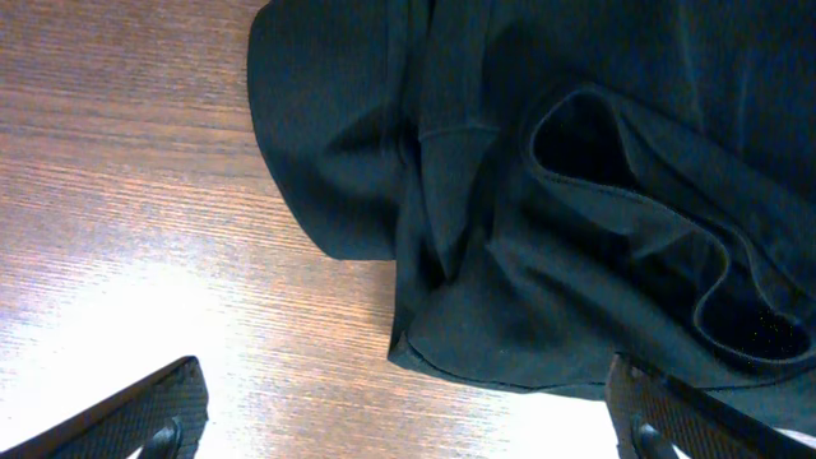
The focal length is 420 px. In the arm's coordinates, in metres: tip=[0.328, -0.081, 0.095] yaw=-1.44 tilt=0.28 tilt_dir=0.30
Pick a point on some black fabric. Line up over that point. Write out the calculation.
Black fabric: at (551, 148)
Spot straight below the gripper: (416, 273)
Error right in the picture ≈ 0.048 m
Error up in the picture ≈ 0.052 m
Picture right, in the arm's axes = (cos(yaw), sin(yaw)) = (cos(-1.44), sin(-1.44)) = (0.130, -0.991)
Picture up, in the arm's axes = (-sin(yaw), cos(yaw)) = (0.991, 0.130)
Move = error right · picture right + error up · picture up = 0.048 · (0.130, -0.991) + 0.052 · (0.991, 0.130) = (0.058, -0.041) m
Goal = tip + move = (0.328, -0.081) + (0.058, -0.041) = (0.386, -0.122) m
Length of the move = √(0.058² + (-0.041)²) = 0.071 m
Lined up to begin with (within 0.02 m)? 0.071 ≥ 0.02, so no
